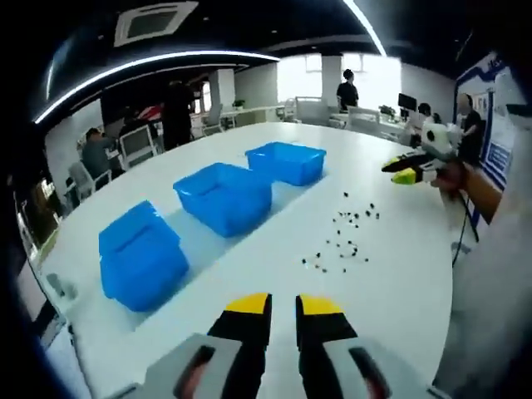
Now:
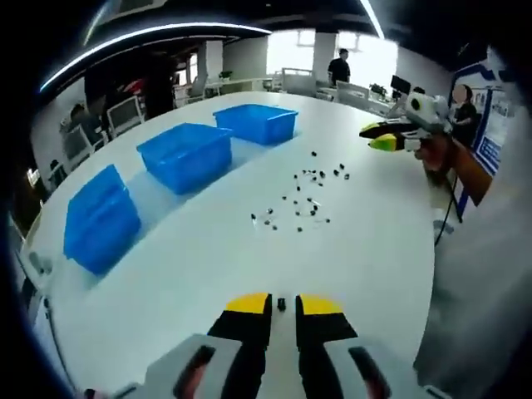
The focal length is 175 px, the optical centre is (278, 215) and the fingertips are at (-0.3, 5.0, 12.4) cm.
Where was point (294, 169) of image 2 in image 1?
[331, 212]
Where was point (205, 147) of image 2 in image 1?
[251, 194]
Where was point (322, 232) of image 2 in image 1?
[363, 271]
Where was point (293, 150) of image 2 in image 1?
[325, 191]
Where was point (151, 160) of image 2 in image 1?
[190, 200]
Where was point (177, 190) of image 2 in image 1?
[223, 234]
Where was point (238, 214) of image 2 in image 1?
[288, 258]
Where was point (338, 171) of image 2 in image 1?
[370, 211]
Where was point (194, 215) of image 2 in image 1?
[246, 260]
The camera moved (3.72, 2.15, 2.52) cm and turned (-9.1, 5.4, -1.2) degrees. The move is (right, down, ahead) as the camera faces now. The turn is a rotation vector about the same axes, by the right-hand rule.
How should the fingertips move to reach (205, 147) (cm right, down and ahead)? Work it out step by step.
In image 1: (251, 194)
Lens distortion: too large to triangulate
Estimated depth ≈ 21.0 cm
Right of the camera ≈ -9.8 cm
Down from the camera ≈ -9.3 cm
From the fingertips = (right, down, depth) - fingertips = (-9.8, -9.3, 21.0) - (-0.3, 5.0, 12.4) = (-9.5, -14.3, 8.6) cm
Between the fingers? no
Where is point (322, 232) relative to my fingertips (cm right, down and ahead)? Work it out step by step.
In image 1: (363, 271)
Lens distortion: too large to triangulate
Estimated depth ≈ 18.1 cm
Right of the camera ≈ 4.7 cm
Down from the camera ≈ 1.7 cm
From the fingertips = (right, down, depth) - fingertips = (4.7, 1.7, 18.1) - (-0.3, 5.0, 12.4) = (5.0, -3.3, 5.7) cm
Between the fingers? no
